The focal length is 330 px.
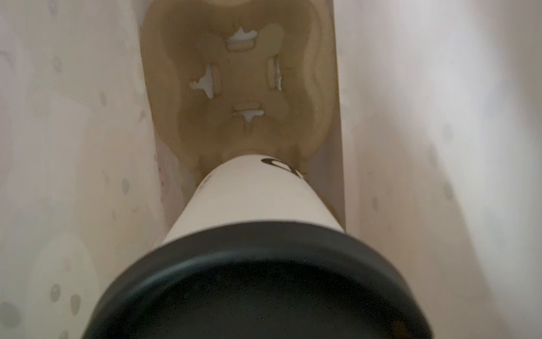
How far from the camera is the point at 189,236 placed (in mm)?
66

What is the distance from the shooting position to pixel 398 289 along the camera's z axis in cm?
6.7

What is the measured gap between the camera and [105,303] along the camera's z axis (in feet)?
0.206

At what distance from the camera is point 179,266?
61 mm

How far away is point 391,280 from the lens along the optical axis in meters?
0.067
